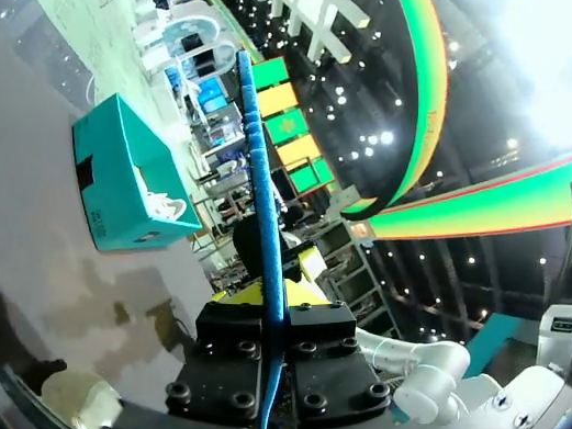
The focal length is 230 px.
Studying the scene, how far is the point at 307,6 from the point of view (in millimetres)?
4376

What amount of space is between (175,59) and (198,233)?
4351 mm

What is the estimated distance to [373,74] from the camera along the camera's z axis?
14.481 ft

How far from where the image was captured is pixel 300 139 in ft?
23.216

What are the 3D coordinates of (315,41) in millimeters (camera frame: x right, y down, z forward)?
(807, -4705, 5017)

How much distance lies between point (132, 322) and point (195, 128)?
23.950ft

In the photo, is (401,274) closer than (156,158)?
No

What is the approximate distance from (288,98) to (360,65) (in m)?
2.961

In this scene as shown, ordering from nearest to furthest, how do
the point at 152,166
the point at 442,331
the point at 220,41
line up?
the point at 152,166
the point at 220,41
the point at 442,331

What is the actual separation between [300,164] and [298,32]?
14.351ft

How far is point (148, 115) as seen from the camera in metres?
3.705

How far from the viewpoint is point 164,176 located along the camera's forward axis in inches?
27.47

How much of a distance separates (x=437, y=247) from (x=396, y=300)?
274.3 centimetres

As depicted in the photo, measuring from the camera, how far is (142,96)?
3598mm

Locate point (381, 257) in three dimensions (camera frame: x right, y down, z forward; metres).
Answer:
(3.130, 1.450, 7.136)

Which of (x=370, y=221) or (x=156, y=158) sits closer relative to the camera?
(x=156, y=158)

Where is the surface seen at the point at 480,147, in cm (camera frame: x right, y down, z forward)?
(356.6, -114.1, 301.2)

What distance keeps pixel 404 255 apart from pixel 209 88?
7.971 meters

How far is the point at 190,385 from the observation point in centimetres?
5.3

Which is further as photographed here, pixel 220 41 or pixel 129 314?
pixel 220 41

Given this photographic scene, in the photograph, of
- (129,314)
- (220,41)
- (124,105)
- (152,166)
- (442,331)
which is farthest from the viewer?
(442,331)

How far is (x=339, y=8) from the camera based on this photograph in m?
3.649

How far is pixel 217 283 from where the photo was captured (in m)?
2.765
